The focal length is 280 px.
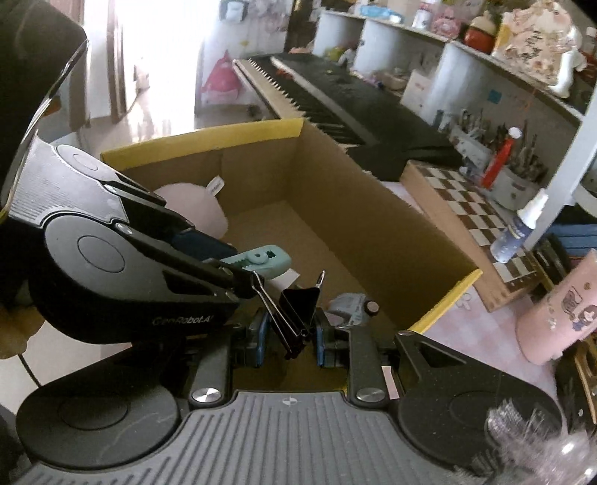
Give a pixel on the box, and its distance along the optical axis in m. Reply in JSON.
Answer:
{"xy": [336, 209], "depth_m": 0.284}

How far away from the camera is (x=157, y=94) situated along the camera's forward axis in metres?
2.262

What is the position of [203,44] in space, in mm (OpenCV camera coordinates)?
(-700, -1664, 1754)

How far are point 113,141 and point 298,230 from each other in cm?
218.7

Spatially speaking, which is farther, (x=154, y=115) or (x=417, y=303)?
(x=154, y=115)

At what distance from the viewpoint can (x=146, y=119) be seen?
2084mm

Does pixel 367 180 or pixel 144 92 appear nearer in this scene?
pixel 367 180

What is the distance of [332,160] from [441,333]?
221 mm

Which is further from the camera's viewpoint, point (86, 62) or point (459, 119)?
point (86, 62)

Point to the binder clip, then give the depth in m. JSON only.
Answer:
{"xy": [299, 310], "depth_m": 0.121}

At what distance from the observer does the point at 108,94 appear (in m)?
1.811

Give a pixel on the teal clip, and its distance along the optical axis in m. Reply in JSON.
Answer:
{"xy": [265, 263], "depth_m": 0.194}

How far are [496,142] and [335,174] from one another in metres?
0.537

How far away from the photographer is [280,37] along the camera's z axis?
1.851 meters

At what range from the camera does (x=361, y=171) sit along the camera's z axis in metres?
0.238

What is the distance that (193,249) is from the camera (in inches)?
6.51

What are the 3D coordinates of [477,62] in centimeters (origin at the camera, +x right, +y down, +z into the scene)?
(49.8, -49.0, 48.1)

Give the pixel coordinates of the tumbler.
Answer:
(560,306)

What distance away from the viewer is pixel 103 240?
3.02 inches

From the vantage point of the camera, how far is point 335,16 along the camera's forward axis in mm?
924

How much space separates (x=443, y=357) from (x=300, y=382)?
167 millimetres
